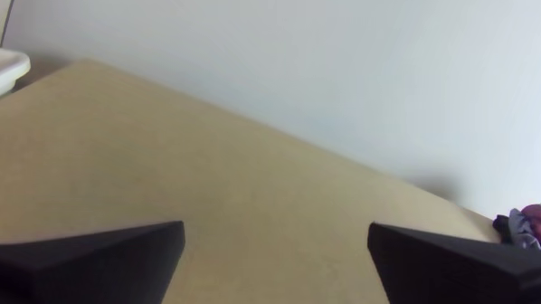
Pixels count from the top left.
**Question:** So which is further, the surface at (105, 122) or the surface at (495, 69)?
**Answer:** The surface at (495, 69)

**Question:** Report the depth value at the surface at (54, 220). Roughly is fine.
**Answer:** 18cm

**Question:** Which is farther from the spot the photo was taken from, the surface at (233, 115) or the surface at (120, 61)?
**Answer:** The surface at (120, 61)

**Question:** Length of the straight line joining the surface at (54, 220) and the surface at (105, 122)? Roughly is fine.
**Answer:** 15cm

